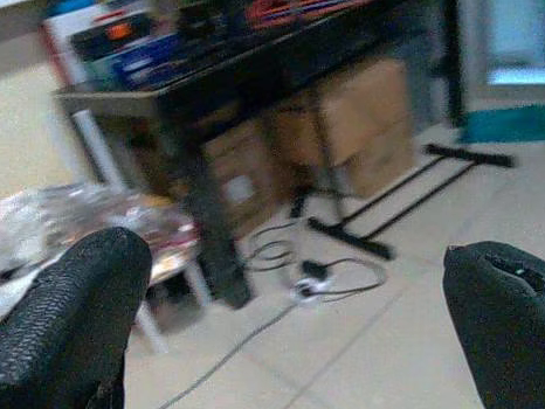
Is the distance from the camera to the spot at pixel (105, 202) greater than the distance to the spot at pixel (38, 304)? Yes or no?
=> yes
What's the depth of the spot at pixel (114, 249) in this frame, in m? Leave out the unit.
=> 0.09
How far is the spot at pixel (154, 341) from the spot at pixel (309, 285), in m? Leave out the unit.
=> 0.45
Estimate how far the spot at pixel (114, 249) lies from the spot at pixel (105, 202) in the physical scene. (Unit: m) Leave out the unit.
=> 1.22
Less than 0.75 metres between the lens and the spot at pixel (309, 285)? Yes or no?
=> no
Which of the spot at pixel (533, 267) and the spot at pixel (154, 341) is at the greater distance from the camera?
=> spot at pixel (154, 341)
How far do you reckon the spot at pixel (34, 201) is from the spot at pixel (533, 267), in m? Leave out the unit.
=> 1.49
